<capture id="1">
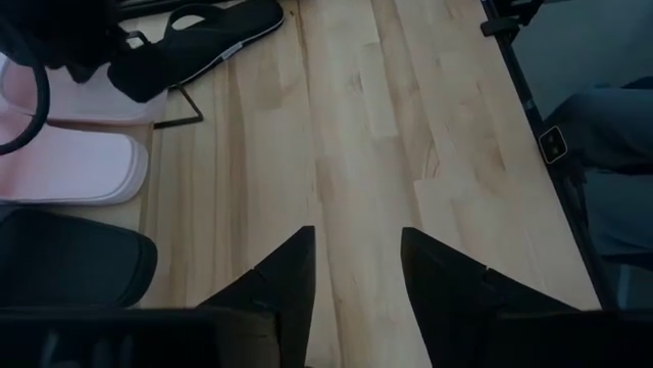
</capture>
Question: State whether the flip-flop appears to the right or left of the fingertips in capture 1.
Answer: Left.

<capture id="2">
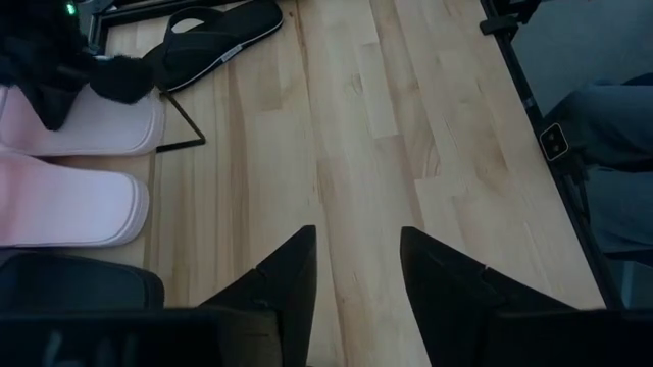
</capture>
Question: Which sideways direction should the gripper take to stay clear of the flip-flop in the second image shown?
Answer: Right.

